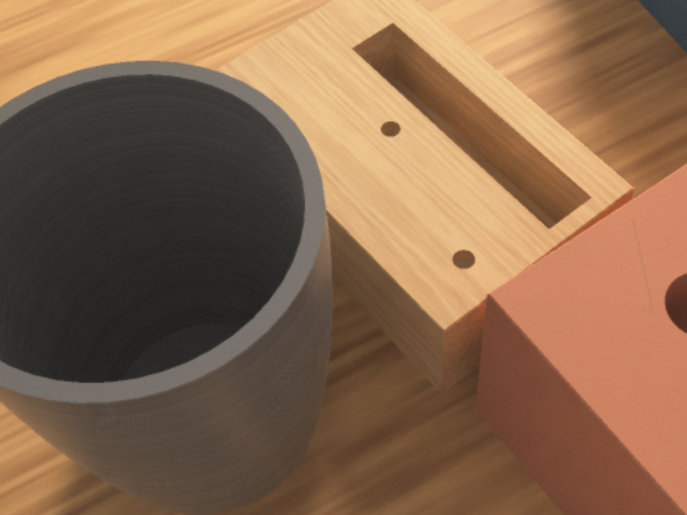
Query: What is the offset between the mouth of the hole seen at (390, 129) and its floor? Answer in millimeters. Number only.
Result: 6
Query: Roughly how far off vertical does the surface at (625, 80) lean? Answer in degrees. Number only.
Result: 90
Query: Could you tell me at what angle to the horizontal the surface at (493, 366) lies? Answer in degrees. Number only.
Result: 90
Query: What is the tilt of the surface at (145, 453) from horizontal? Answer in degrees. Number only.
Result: 87
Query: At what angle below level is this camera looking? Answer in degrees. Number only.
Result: 58
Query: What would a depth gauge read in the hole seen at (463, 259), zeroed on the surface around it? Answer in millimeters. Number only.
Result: 5
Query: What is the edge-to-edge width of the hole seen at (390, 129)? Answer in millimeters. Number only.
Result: 6
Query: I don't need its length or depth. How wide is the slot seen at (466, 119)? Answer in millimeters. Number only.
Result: 18
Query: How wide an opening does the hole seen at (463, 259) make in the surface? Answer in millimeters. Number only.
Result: 7
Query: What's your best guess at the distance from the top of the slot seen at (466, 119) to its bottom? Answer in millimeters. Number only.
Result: 26
